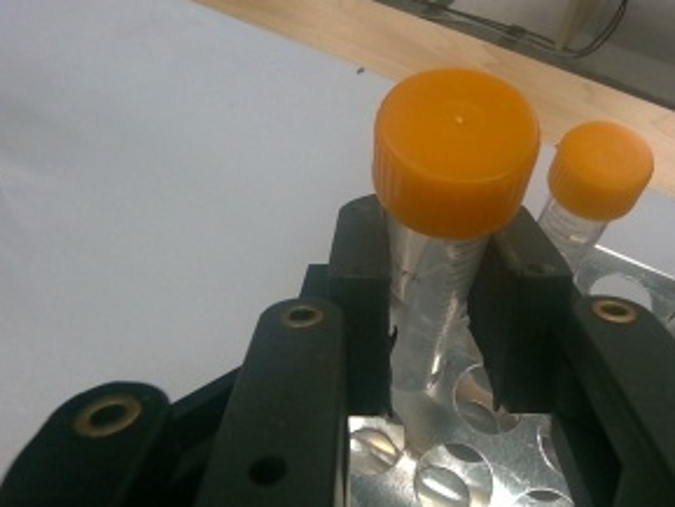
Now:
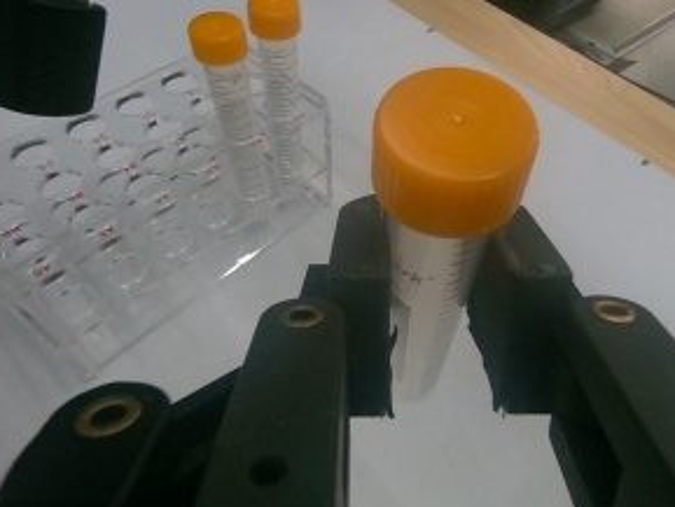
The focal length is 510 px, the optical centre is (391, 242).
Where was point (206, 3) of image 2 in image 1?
out of view
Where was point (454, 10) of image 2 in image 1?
out of view
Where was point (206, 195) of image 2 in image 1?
out of view
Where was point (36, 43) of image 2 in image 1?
moved
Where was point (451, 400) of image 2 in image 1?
[127, 362]
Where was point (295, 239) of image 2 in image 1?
out of view
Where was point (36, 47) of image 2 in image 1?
moved
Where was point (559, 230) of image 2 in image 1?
[261, 154]
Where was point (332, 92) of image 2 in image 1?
[1, 61]
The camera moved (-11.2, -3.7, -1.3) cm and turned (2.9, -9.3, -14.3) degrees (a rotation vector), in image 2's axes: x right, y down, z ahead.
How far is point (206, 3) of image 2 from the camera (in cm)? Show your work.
Match in image 1: out of view, so can't triangulate
Depth by eye ≈ 41.7 cm
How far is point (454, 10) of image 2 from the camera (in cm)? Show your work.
Match in image 1: out of view, so can't triangulate
Depth by eye ≈ 47.6 cm
